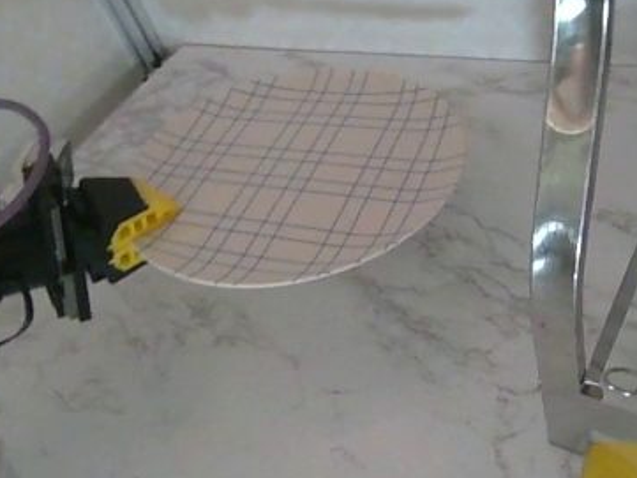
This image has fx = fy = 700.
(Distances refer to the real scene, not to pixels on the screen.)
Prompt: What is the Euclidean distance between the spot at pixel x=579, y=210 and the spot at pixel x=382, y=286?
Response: About 9.2 inches.

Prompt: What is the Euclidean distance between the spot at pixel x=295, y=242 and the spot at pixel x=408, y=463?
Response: About 5.8 inches.

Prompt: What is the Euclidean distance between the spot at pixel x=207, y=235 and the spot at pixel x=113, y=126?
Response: About 14.8 inches.

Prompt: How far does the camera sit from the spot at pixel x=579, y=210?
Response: About 11.0 inches.

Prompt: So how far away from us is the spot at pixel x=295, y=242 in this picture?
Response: About 17.7 inches.

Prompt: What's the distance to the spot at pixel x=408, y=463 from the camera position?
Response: About 16.1 inches.

